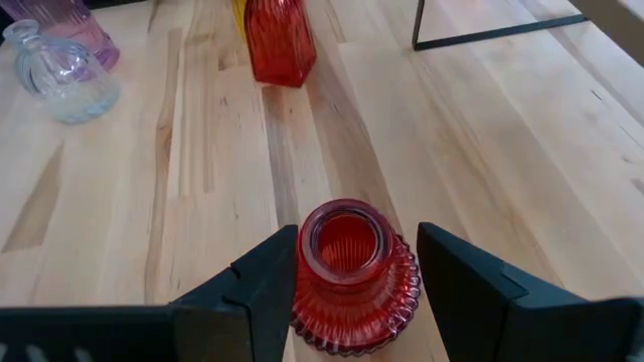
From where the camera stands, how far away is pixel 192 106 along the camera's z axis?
0.323 m

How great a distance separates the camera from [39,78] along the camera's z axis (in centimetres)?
29.1

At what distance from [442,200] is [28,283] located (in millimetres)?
309

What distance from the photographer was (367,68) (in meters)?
0.336

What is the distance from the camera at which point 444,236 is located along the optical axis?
0.093 meters

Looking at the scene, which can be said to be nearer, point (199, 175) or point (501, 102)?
point (199, 175)

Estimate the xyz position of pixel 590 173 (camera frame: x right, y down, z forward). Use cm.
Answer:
(20.3, -0.6, 25.1)

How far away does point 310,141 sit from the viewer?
288mm

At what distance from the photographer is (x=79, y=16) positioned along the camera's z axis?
0.327m

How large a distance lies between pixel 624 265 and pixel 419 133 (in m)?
0.168

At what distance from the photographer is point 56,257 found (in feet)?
0.795

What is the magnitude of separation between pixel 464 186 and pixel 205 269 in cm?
20.2

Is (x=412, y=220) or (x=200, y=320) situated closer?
(x=200, y=320)

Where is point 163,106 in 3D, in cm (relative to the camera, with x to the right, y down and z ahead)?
(-16.6, -7.5, 32.6)

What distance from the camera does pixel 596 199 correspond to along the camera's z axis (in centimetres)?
23.9

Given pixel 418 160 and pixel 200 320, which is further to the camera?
pixel 418 160

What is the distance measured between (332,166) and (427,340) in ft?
0.471

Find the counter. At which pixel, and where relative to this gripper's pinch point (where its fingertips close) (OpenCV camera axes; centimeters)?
[483,151], offset (11.8, -4.3, 16.1)
